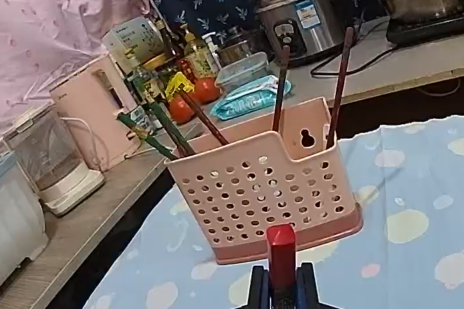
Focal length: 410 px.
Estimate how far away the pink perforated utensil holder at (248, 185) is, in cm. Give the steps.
Real size ~ 18.2 cm
Opposite edges: (191, 211), (343, 163)
Size in the image = sqrt((343 - 191)**2 + (211 - 163)**2) = 159 px
Depth = focal length * real size / size in the image = 410 * 18.2 / 159 = 46.9 cm
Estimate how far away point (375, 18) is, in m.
1.286
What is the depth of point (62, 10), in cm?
106.5
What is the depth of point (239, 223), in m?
0.468
